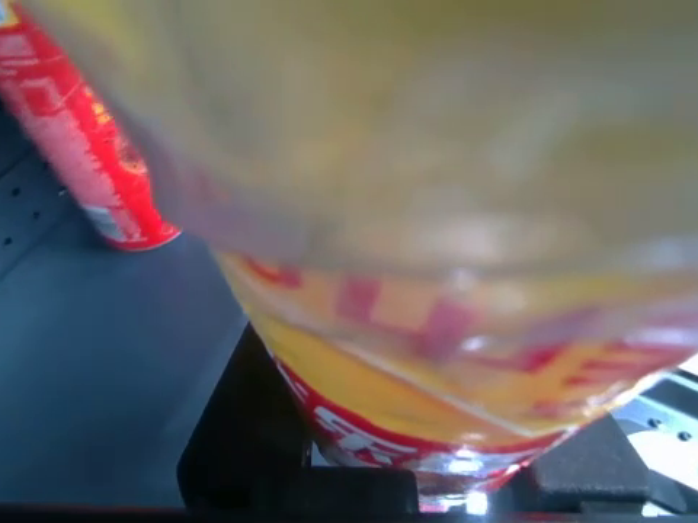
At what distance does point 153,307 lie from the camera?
305 mm

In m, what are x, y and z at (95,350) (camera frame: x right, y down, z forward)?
(-0.154, 0.054, 0.287)

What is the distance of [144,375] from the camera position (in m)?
0.281

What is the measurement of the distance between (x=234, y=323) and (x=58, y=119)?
0.482ft

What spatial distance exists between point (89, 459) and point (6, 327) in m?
0.105

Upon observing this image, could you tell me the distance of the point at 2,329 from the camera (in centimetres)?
29.1

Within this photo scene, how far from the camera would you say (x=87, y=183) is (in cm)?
27.6

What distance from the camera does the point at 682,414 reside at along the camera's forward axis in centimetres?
42.2

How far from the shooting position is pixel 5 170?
289 millimetres

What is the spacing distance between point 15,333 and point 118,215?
0.095 metres

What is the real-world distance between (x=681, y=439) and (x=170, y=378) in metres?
0.423

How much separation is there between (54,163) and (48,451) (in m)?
0.158

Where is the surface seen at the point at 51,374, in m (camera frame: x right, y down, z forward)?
(-0.175, 0.066, 0.278)

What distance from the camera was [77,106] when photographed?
238 mm

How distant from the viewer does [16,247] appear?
0.311 metres

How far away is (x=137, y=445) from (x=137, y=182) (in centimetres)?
15.1

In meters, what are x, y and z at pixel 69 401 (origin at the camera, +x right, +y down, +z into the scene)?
(-0.160, 0.080, 0.270)

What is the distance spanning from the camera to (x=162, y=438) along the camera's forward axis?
262mm
